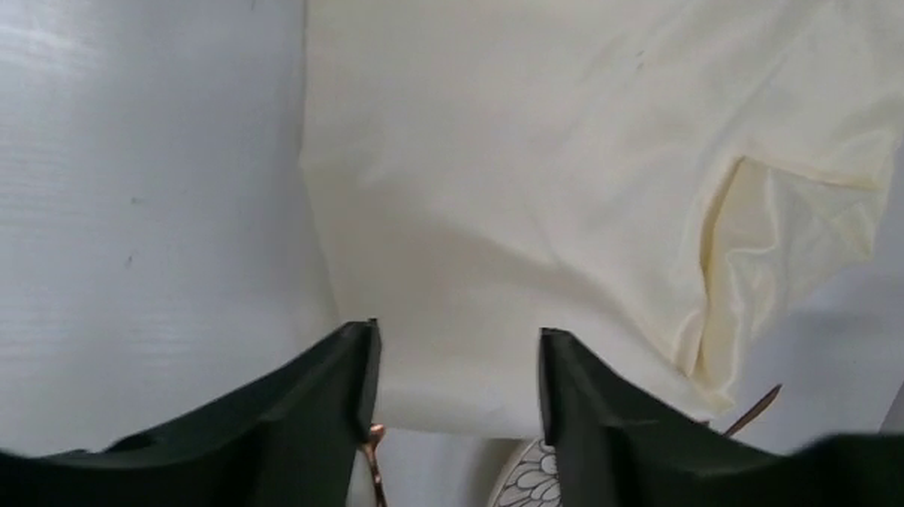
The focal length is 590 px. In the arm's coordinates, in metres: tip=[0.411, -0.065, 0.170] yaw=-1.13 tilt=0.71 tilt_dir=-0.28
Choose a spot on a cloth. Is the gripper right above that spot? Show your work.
Cloth: at (614, 126)
Where the gripper would land: (305, 203)
Gap right in the image: about 0.177 m
Gap up in the image: about 0.026 m
Image right, in the arm's axes = (cos(yaw), sin(yaw)) = (cos(-1.13), sin(-1.13)) = (0.427, -0.904)
Image up, in the arm's axes = (-sin(yaw), cos(yaw)) = (0.904, 0.427)
Move = gap right * image right + gap up * image up = 0.177 * (0.427, -0.904) + 0.026 * (0.904, 0.427) = (0.099, -0.149) m
New position = tip + move = (0.411, -0.065) + (0.099, -0.149) = (0.510, -0.214) m
Distance to move = sqrt(0.099^2 + (-0.149)^2) = 0.179 m
Lined up (within 0.02 m)? 0.179 >= 0.02, so no
